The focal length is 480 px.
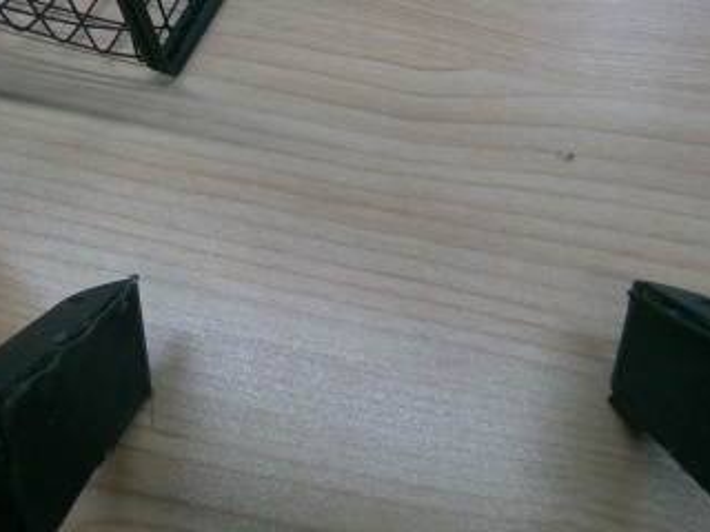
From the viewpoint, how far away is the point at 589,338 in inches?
4.08

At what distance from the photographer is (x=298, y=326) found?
103mm

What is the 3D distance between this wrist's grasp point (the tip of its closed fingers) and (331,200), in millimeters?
25

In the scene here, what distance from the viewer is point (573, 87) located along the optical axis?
0.135 metres

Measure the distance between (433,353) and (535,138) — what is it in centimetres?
6.5

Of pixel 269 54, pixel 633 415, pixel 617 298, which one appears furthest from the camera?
pixel 269 54

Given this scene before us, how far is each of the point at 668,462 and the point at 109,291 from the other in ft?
0.348

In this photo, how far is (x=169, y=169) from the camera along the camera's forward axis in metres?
0.119

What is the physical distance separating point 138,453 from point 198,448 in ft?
0.038

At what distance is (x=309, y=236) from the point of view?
112 millimetres

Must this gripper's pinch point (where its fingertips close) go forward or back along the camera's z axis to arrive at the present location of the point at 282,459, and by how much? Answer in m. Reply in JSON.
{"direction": "back", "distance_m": 0.021}

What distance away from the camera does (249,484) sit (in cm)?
8.9

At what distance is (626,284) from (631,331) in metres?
0.033

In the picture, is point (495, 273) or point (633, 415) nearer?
point (633, 415)

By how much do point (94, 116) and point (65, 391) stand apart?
9.2 cm

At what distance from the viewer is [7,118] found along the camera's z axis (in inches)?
4.92

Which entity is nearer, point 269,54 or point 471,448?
point 471,448

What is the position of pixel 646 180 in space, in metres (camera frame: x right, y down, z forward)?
(0.072, -0.021, 0.122)

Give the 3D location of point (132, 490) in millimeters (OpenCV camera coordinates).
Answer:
(-42, 42, 88)

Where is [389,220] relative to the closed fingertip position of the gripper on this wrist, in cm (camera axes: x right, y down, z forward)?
(0.4, -1.7, 0.2)

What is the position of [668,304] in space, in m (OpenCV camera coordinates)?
(0.047, 0.006, 0.074)

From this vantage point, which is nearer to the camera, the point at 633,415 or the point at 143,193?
the point at 633,415

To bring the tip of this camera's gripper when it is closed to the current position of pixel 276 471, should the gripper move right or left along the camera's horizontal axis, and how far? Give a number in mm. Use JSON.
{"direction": "left", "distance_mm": 19}

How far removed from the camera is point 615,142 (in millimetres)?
127

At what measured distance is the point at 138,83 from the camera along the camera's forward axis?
131 mm

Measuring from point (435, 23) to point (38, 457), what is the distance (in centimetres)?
14.4

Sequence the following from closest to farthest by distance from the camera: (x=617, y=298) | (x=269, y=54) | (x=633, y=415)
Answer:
1. (x=633, y=415)
2. (x=617, y=298)
3. (x=269, y=54)
